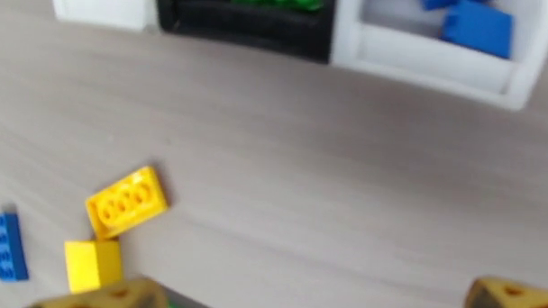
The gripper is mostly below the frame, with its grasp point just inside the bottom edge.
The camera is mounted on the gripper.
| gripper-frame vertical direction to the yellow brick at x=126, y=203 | Down. |
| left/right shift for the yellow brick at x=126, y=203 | Left by 136 mm. |
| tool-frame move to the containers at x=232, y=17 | Left by 55 mm, up by 38 mm, forward by 166 mm. |
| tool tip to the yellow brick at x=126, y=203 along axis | 121 mm. |
